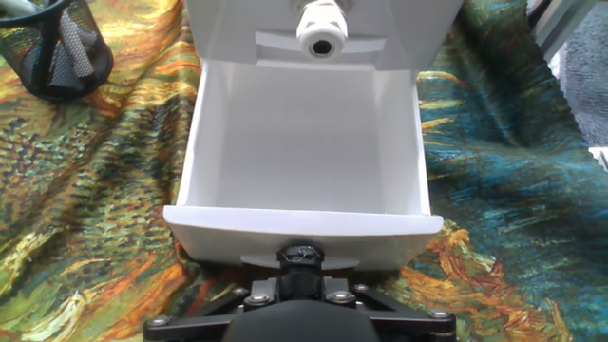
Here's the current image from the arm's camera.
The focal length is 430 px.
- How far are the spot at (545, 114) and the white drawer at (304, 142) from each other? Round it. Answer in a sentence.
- I get 9 inches.
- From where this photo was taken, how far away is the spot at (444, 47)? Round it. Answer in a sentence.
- That's 18 inches.
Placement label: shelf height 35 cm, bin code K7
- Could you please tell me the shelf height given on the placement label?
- The shelf height on the label is 35 cm.
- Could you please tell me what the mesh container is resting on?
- The mesh container is resting on a colourful patterned cloth.
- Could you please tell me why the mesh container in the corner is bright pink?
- The mesh container is actually black, not bright pink.
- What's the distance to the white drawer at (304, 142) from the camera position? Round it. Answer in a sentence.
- The depth is 15 inches.
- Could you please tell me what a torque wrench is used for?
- A torque wrench is used to tighten a bolt or nut to a specific torque.
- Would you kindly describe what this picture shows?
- A black gripper is at the front of an open, empty-looking white drawer, with a colourful painterly cloth underneath and a mesh holder at the upper left.
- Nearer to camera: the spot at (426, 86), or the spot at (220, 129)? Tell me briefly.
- Looks like the spot at (220, 129).
